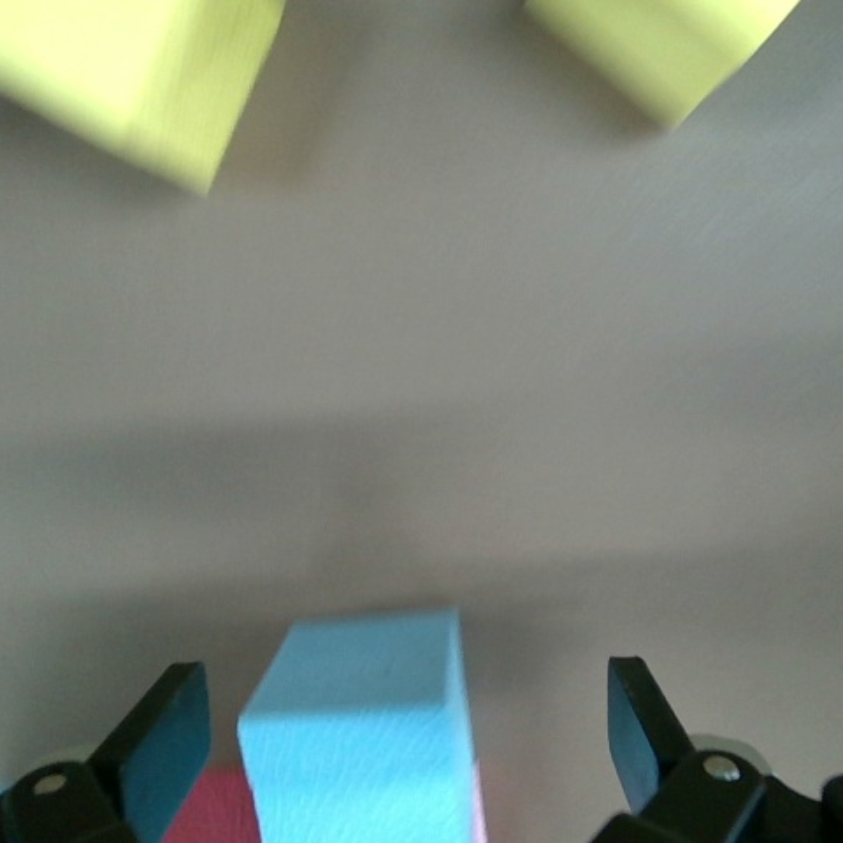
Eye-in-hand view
1. Sideways and up-down adjustment to point the claw at the light blue block at pixel (x=353, y=724)? Answer in a sentence.
The end effector points straight at the light blue block at pixel (x=353, y=724) after shifting 1.6 centimetres to the left and 2.4 centimetres down.
2. Is it a move to the right to line the TCP up with the yellow block at pixel (x=146, y=78)? Write 1 for yes and 0 for no.
0
3. Tell me whether the yellow block at pixel (x=146, y=78) is above or below the gripper axis in the wrist view, and how far. Answer in a sentence.
To line the gripper up with the yellow block at pixel (x=146, y=78) in its own frame, it must move 14.3 centimetres up.
4. Give the depth of the light blue block at pixel (x=353, y=724) relative to the camera. Answer in a sentence.
The light blue block at pixel (x=353, y=724) appears at a camera distance of 18.4 centimetres.
5. Along the approach axis only, how far from the fingertips to the yellow block at pixel (x=146, y=78)? Answer in a sentence.
The approach-axis offset between the TCP and the yellow block at pixel (x=146, y=78) is 1.7 centimetres.
